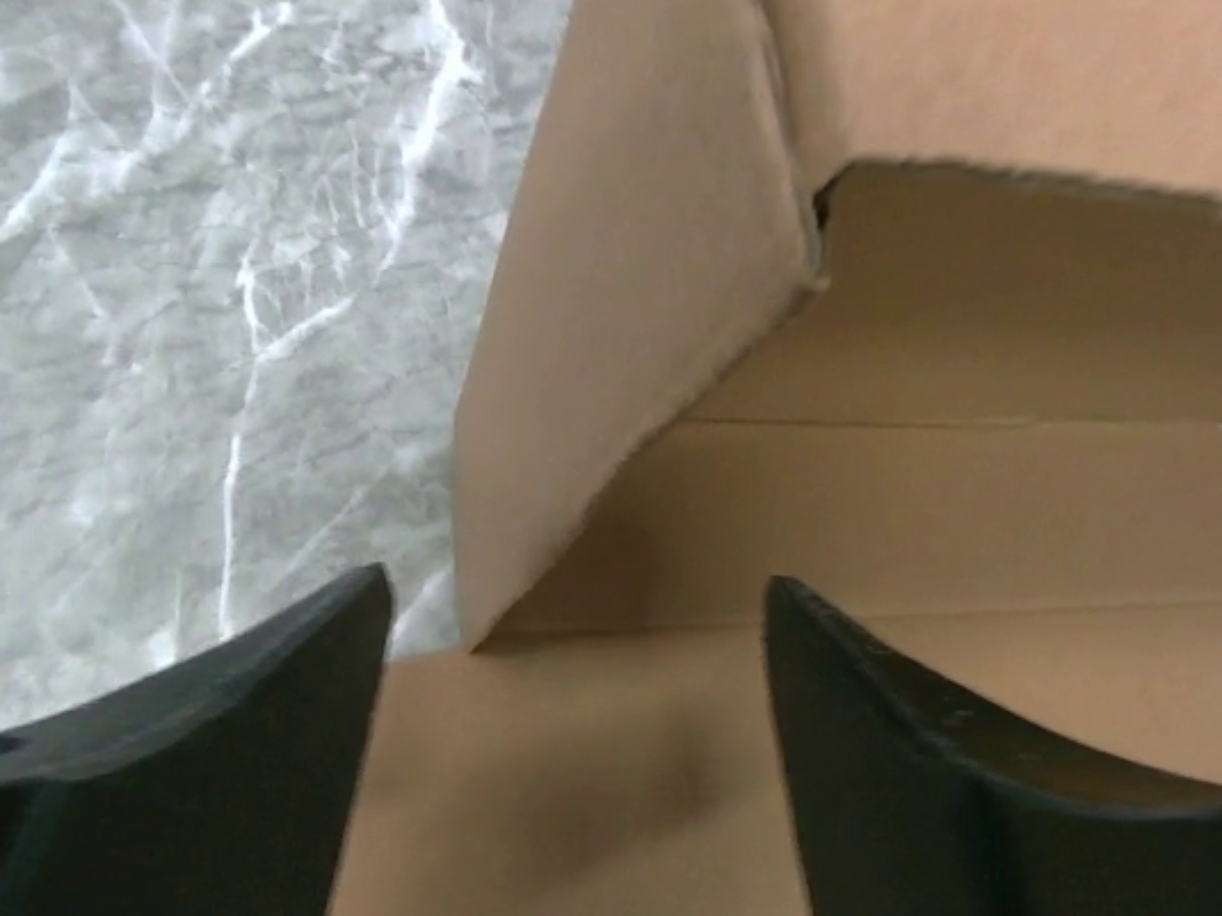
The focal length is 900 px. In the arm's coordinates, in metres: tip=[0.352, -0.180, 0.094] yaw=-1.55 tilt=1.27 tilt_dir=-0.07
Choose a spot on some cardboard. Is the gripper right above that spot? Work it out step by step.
Cardboard: pixel (782, 323)
Going straight down, the gripper lands at: (573, 594)
Error right in the picture: about -0.009 m, after correcting for the viewing angle (in raw pixels, the point is right of the landing spot)
Error up in the picture: about -0.007 m, after correcting for the viewing angle (in raw pixels, the point is above the landing spot)
Picture right, in the arm's axes = (cos(yaw), sin(yaw)) = (cos(-1.55), sin(-1.55)) = (0.021, -1.000)
Picture up, in the arm's axes = (-sin(yaw), cos(yaw)) = (1.000, 0.021)
Move = error right * picture right + error up * picture up = -0.009 * (0.021, -1.000) + (-0.007) * (1.000, 0.021) = (-0.007, 0.009) m
Target = tip + move = (0.352, -0.180) + (-0.007, 0.009) = (0.345, -0.171) m
Length of the move = sqrt((-0.007)^2 + 0.009^2) = 0.011 m
Lined up (within 0.02 m)? 0.011 < 0.02, so yes
